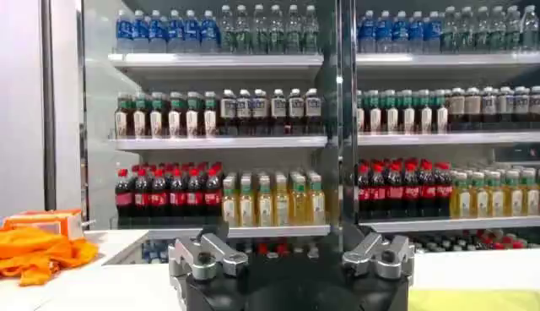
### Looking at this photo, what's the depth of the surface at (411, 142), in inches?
Somewhere near 45.7 inches.

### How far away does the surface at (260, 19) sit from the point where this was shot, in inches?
Around 50.3 inches.

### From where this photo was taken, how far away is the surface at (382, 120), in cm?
It's 120.2 centimeters away.

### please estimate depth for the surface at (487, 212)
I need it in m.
Its depth is about 1.171 meters.

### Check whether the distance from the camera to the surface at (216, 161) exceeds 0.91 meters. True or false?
true

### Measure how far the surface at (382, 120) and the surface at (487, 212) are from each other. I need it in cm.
The distance is about 58.7 centimeters.

